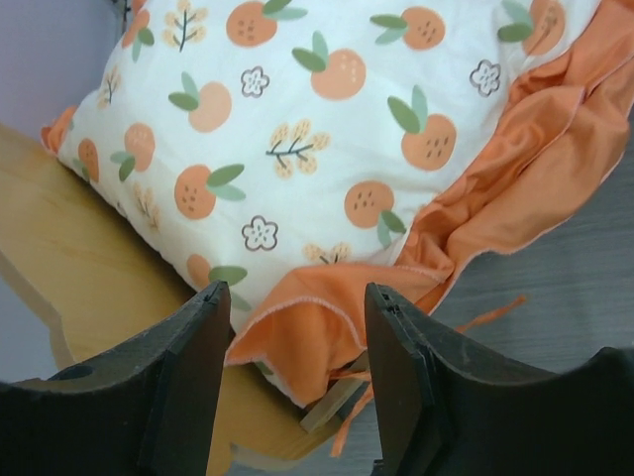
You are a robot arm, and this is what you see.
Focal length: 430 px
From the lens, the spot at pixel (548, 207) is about 12in away.
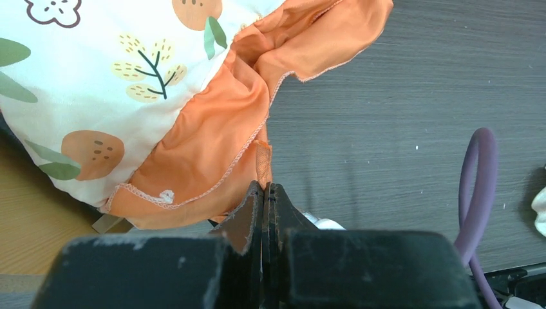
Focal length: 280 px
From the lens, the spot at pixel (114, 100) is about 6in away.
